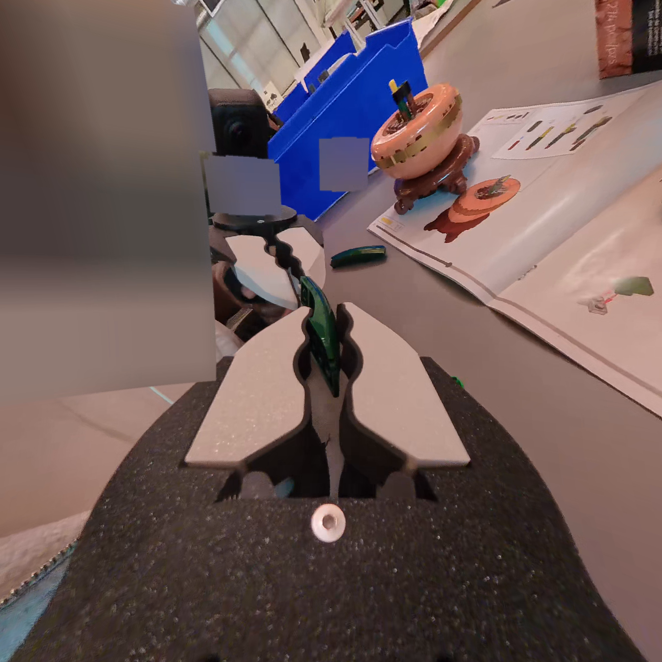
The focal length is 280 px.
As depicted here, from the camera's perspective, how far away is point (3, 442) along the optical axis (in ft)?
0.433

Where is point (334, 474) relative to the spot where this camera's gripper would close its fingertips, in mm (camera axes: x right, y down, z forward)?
(4, 103, 37)

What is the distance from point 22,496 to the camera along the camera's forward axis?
12.4cm

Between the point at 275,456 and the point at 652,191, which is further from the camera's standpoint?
the point at 652,191

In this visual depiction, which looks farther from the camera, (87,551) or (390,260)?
(390,260)

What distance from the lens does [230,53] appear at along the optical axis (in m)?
4.880

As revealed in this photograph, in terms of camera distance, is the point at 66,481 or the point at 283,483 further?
the point at 283,483

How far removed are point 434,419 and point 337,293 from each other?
23.5cm

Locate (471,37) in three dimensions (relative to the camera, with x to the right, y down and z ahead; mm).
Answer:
(234, -488, 462)

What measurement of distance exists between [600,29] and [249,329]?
39.5cm

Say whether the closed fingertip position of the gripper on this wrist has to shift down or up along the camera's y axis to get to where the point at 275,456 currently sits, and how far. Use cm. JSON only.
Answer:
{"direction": "down", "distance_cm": 4.0}

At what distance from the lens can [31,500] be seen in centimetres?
12.4

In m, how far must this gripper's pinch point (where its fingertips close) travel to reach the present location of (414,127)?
0.186

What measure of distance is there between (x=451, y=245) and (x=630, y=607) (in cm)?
20.2

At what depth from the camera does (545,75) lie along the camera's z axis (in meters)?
0.273

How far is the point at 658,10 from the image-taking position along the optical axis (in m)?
0.172

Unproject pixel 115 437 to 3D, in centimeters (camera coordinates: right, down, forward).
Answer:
(-12.1, 6.0, 15.6)

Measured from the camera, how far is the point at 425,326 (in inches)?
7.82

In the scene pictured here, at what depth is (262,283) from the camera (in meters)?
0.175

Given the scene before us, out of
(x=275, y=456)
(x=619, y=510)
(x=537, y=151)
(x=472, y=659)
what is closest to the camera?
(x=472, y=659)

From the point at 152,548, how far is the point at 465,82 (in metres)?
0.548

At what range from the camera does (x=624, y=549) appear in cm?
9.4

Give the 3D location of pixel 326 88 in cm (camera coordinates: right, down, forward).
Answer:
(-0.8, -43.4, 49.7)

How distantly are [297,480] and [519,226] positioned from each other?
0.224 m

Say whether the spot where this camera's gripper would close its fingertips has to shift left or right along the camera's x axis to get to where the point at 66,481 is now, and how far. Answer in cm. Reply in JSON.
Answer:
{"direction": "left", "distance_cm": 12.6}

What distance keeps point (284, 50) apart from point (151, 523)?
7.116 m

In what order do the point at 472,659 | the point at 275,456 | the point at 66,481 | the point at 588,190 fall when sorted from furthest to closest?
the point at 588,190, the point at 66,481, the point at 275,456, the point at 472,659
